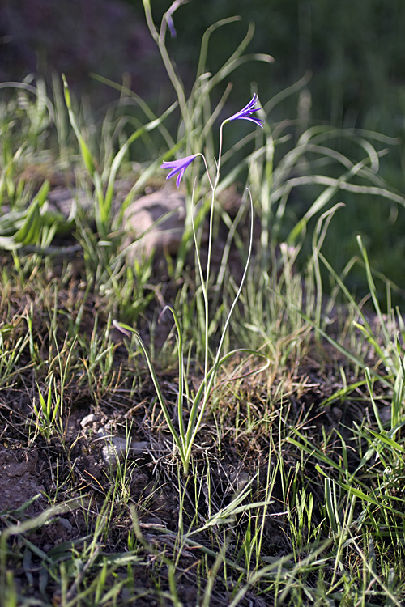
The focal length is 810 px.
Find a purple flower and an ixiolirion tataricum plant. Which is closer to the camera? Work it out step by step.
Purple flower: at (178, 167), depth ~ 55.2 cm
Ixiolirion tataricum plant: at (211, 369), depth ~ 63.2 cm
Comparison: 55.2 < 63.2
Closer: purple flower
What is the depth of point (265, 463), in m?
0.668
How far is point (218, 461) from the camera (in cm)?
65.7
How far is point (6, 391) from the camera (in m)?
0.676
